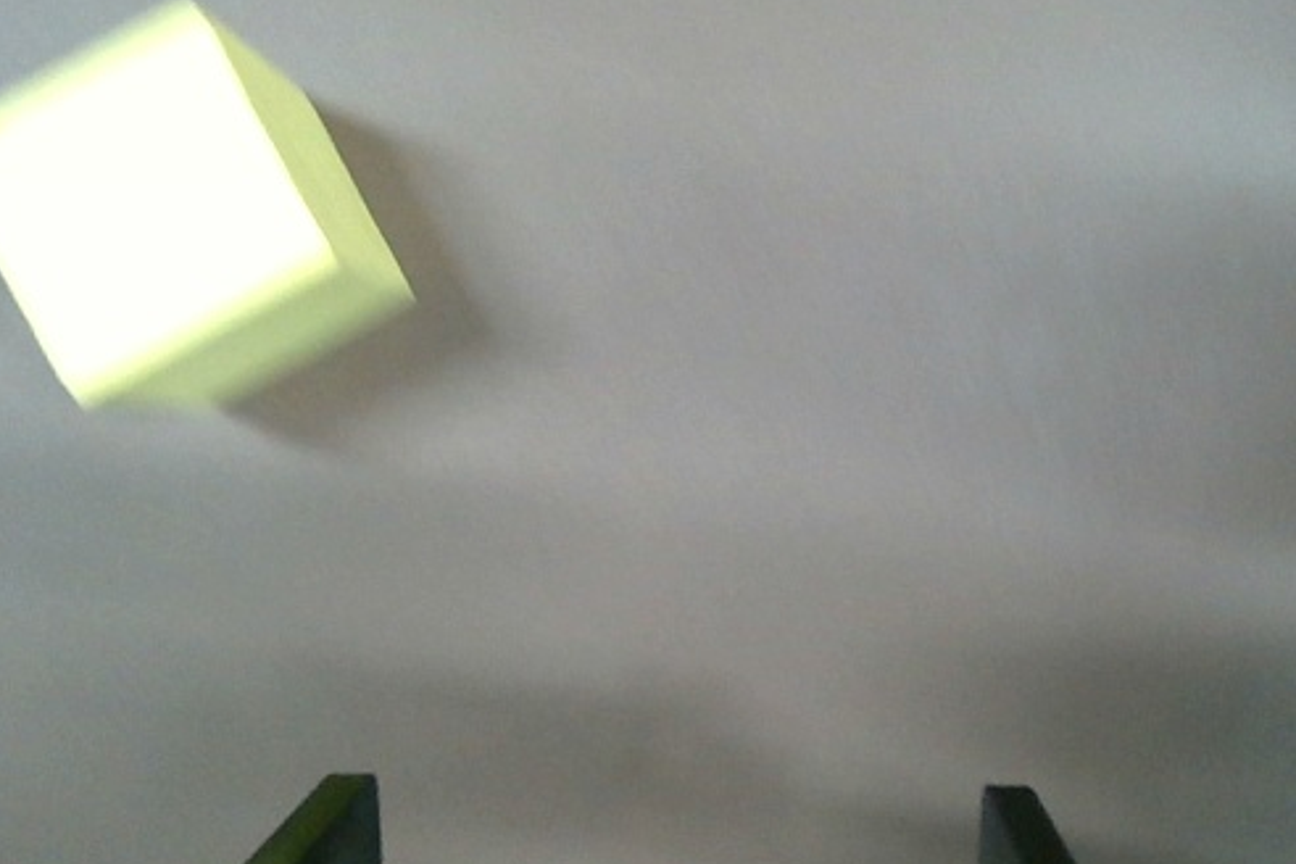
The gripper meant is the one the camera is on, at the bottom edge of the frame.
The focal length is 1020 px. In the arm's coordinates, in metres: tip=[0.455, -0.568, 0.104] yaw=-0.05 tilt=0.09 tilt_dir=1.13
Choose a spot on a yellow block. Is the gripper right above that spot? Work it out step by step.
Yellow block: pixel (162, 201)
Going straight down, the gripper lands at: (695, 677)
Error right in the image ≈ -0.107 m
Error up in the image ≈ 0.115 m
Image right, in the arm's axes = (cos(yaw), sin(yaw)) = (cos(-0.05), sin(-0.05)) = (0.999, -0.050)
Image up, in the arm's axes = (-sin(yaw), cos(yaw)) = (0.050, 0.999)
Move = error right · image right + error up · image up = -0.107 · (0.999, -0.050) + 0.115 · (0.050, 0.999) = (-0.101, 0.120) m
Goal = tip + move = (0.455, -0.568) + (-0.101, 0.120) = (0.354, -0.448) m
Length of the move = √((-0.101)² + 0.120²) = 0.157 m
Lined up (within 0.02 m)? 0.157 ≥ 0.02, so no
